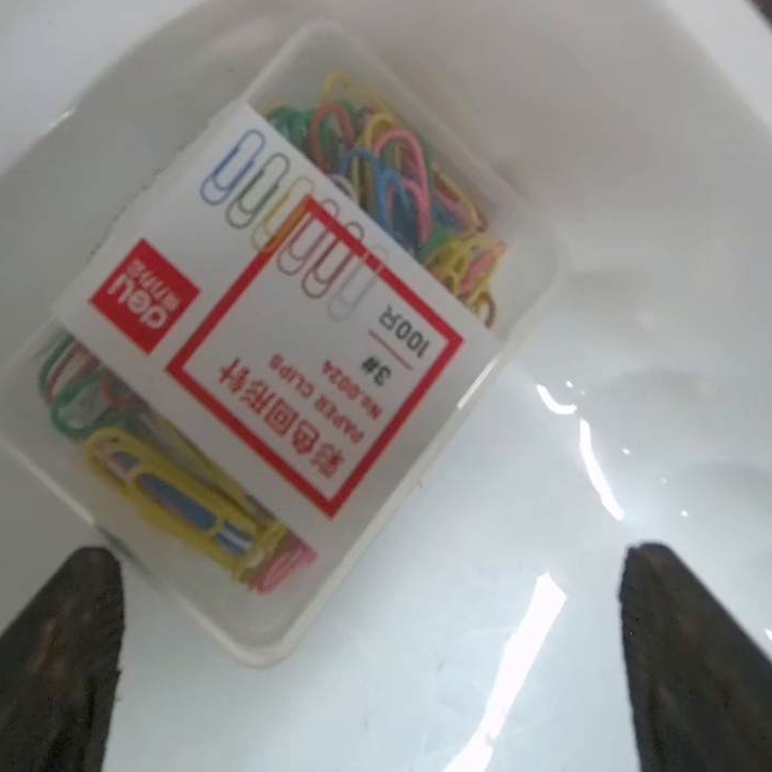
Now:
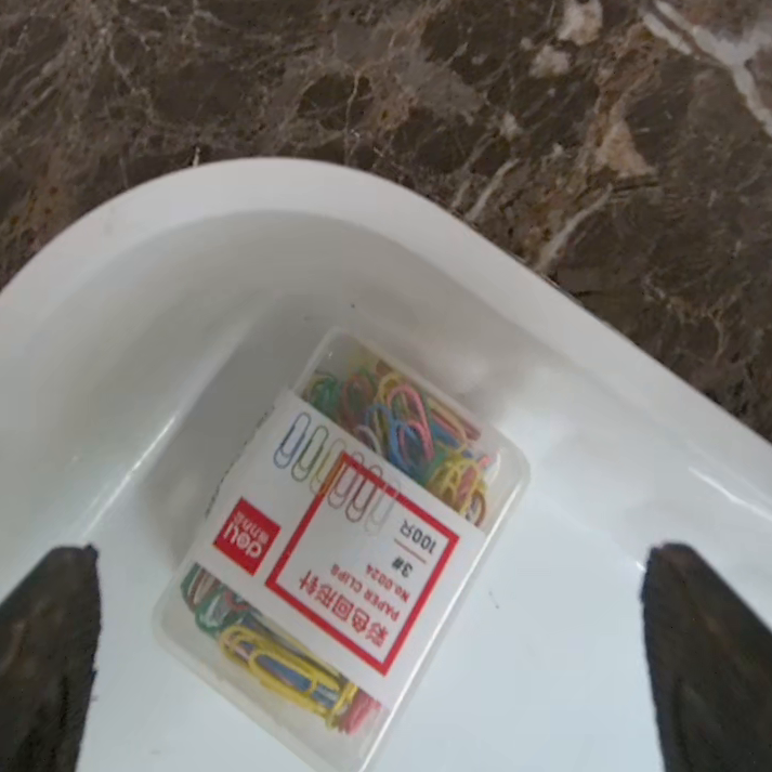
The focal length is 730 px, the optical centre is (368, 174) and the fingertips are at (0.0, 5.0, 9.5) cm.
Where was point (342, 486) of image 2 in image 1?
[301, 245]
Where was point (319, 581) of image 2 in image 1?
[250, 376]
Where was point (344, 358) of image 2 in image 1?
[319, 79]
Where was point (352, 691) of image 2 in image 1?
[277, 535]
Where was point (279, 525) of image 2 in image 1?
[198, 288]
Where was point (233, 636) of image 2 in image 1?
[105, 443]
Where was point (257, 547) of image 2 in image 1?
[159, 314]
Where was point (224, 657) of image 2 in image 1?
[88, 472]
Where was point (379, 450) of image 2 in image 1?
[360, 205]
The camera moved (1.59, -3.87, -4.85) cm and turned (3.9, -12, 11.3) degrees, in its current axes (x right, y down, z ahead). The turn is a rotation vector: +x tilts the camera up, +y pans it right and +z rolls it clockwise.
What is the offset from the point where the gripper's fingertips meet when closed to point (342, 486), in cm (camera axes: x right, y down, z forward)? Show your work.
Same point in image 1: (301, 245)
Lens distortion: small, but non-square pixels can throw off triangulation
Depth ≈ 14.9 cm
Right of the camera ≈ -0.5 cm
Down from the camera ≈ 6.0 cm
From the fingertips = (right, down, depth) - fingertips = (-0.5, 6.0, 14.9) - (0.0, 5.0, 9.5) = (-0.5, 1.0, 5.4) cm
Would closing now pinch that exact spot? no
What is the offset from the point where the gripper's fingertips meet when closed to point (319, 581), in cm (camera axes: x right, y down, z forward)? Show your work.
Same point in image 1: (250, 376)
Lens distortion: small, but non-square pixels can throw off triangulation
Depth ≈ 14.5 cm
Right of the camera ≈ -1.0 cm
Down from the camera ≈ 7.6 cm
From the fingertips = (right, down, depth) - fingertips = (-1.0, 7.6, 14.5) - (0.0, 5.0, 9.5) = (-1.0, 2.6, 5.0) cm
Would closing now pinch that exact spot? no
